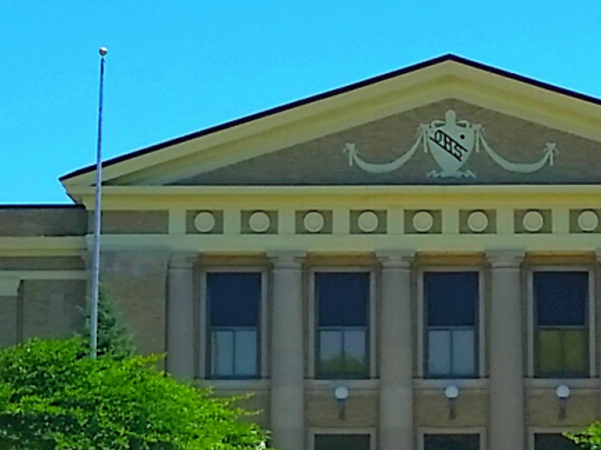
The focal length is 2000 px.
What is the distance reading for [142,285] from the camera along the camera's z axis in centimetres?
4963

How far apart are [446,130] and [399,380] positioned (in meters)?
6.26

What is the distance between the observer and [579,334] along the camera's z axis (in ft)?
161

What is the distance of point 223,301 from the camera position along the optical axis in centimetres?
5018

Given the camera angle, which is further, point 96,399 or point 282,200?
point 282,200

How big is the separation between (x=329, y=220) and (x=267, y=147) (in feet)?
7.84

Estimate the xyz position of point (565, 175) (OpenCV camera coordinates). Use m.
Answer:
(6.49, -1.21, 48.89)

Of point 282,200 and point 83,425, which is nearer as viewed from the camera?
point 83,425

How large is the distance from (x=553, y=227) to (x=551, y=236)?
10.3 inches

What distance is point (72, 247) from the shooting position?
51.2 meters

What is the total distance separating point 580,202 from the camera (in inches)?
1912

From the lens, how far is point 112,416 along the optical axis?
1239 inches

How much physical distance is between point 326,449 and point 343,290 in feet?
13.0

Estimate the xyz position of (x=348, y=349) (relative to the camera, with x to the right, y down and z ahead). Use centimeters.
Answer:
(119, 309, 4954)

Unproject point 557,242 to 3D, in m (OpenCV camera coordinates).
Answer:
(6.26, 0.41, 48.62)

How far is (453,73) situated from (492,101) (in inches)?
49.6

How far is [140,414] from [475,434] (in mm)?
18331

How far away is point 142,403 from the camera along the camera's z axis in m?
32.1

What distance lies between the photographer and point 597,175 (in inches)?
1923

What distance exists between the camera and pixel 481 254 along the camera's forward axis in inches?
1928

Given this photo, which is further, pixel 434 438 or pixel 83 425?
pixel 434 438
